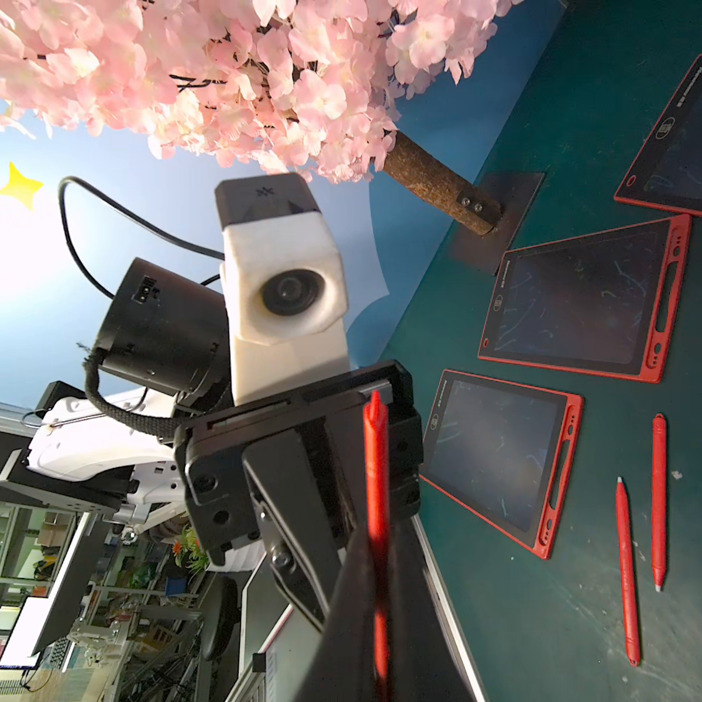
[request] To get the tool pointing straight at the blossom tree, which way do I go and by how much, in millimeters?
[reply] 98 mm left and 115 mm up, then it's aligned.
[request] My fingers vs the red stylus at (623, 495): how far apart, left to right, in millimeters?
[reply] Best guess: 201 mm right.
[request] The red stylus at (623, 495): still ahead of the fingertips after they advance 100 mm in the direction they face?
[reply] Yes
